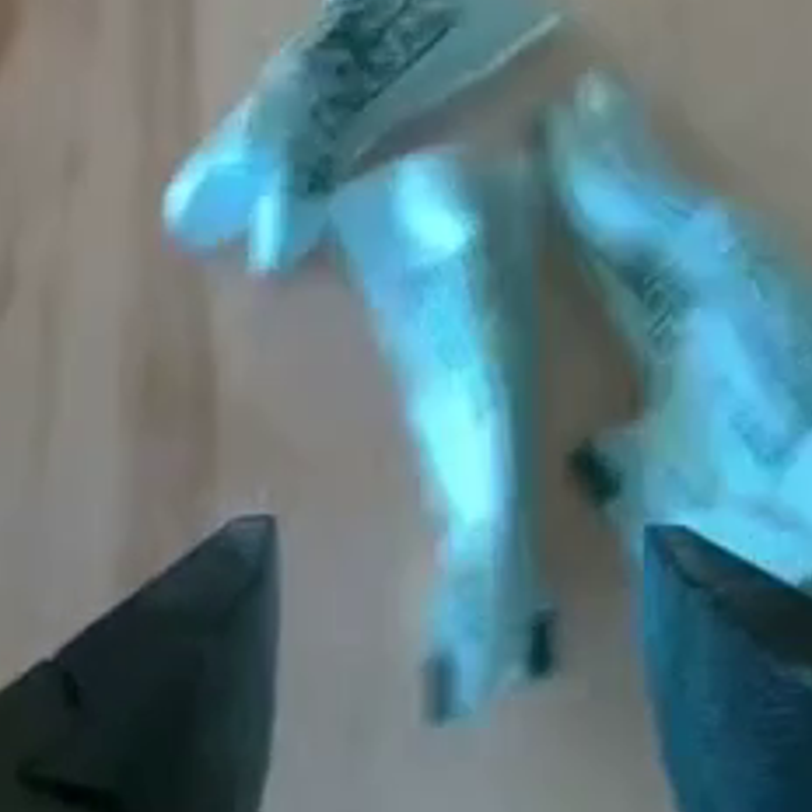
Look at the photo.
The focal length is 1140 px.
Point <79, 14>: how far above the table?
0 millimeters
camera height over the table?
135 millimeters
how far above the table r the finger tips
24 millimeters
